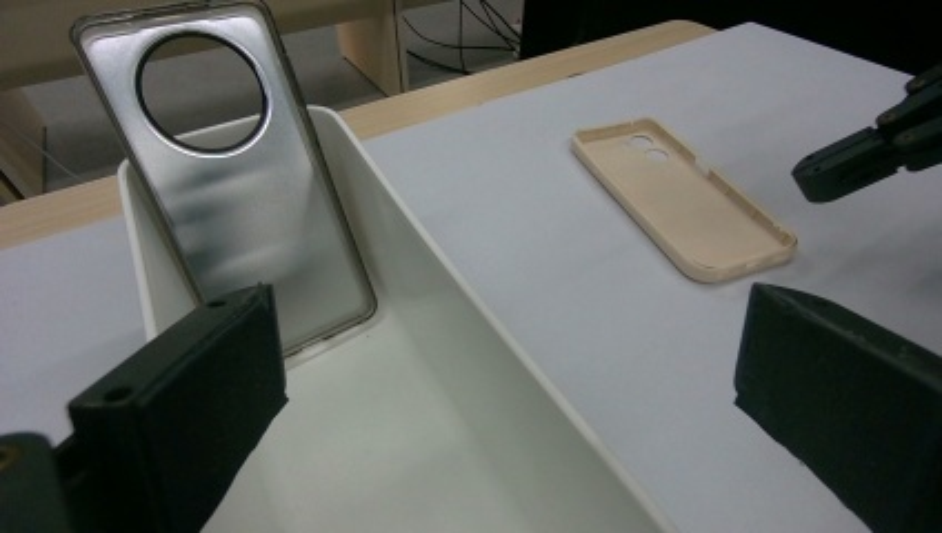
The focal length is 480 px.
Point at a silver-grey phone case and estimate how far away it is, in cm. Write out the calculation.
Location: (243, 196)
Edge pixels: (152, 200), (314, 132)
Span in pixels = √((314 − 152)² + (200 − 132)²) = 176 px
True span ≈ 7.8 cm
Depth = focal length × true span ÷ span in pixels = 480 × 7.8 ÷ 176 = 21.3 cm
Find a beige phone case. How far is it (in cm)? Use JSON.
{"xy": [714, 232], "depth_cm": 31.8}
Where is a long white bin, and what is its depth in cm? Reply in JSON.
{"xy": [427, 438], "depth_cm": 21.8}
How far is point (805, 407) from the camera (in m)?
0.077
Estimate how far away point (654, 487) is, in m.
0.206
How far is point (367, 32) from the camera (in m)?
1.796
